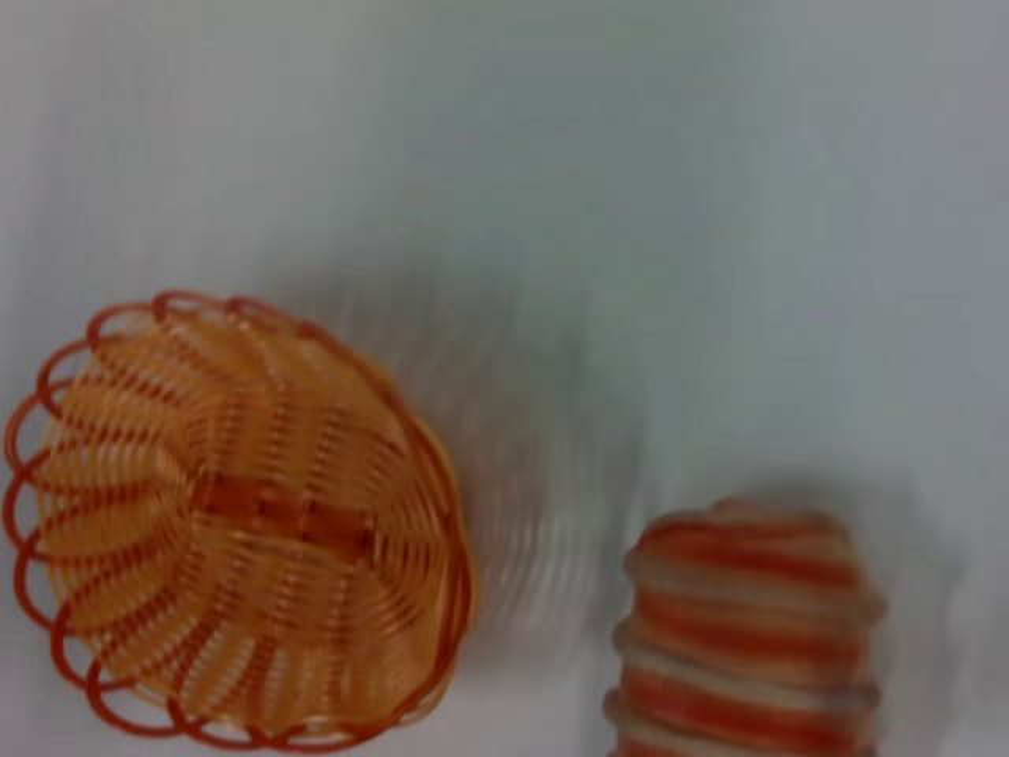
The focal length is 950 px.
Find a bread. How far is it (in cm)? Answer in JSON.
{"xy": [743, 631], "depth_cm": 21.8}
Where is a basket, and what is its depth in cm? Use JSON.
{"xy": [237, 516], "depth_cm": 33.2}
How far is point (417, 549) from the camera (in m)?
0.292
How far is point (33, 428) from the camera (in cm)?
40.1
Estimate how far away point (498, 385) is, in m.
0.297
